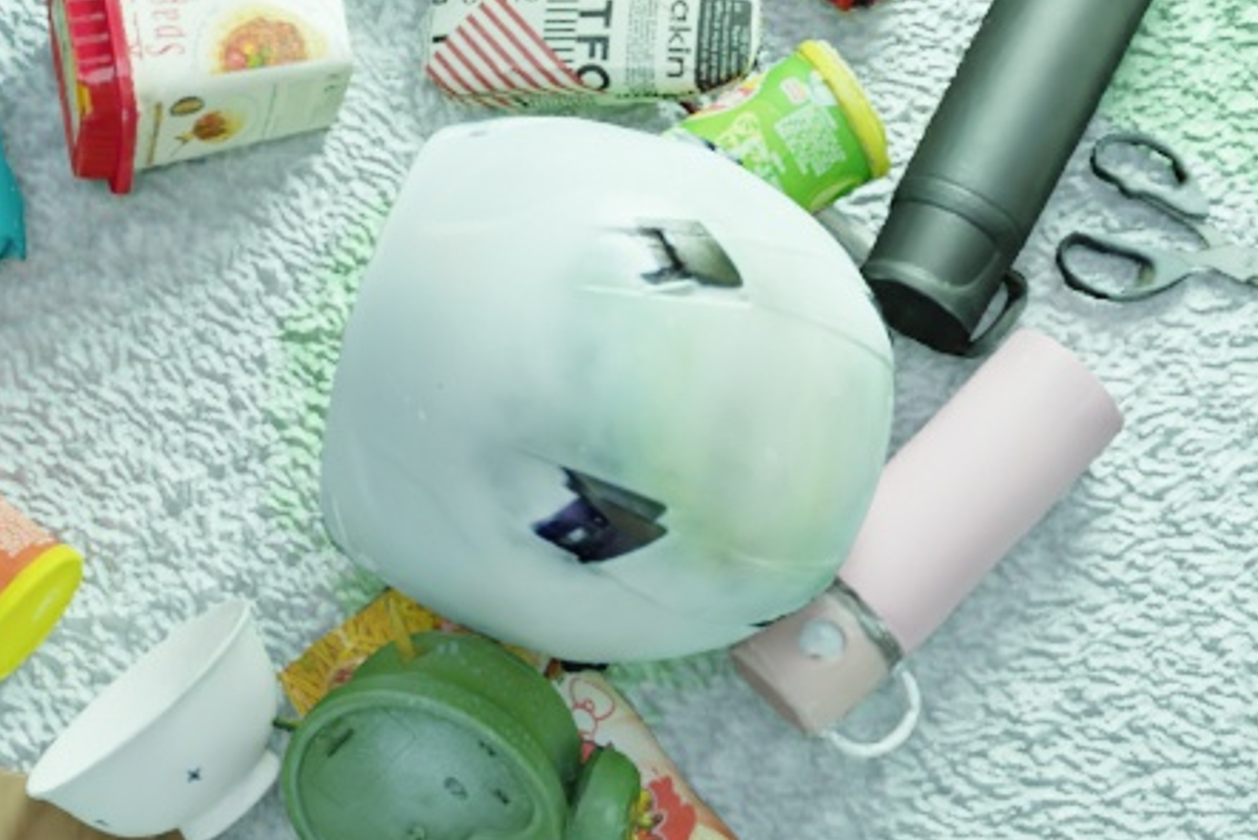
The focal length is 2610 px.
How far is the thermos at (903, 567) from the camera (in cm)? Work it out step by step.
Edge pixels: (1087, 367), (790, 724)
Actual span across the view: about 20.3 cm
Apparent span = sqrt((1087 - 790)^2 + (724 - 367)^2) = 464 px
Depth = focal length * actual span / apparent span = 2610 * 20.3 / 464 = 114.2 cm
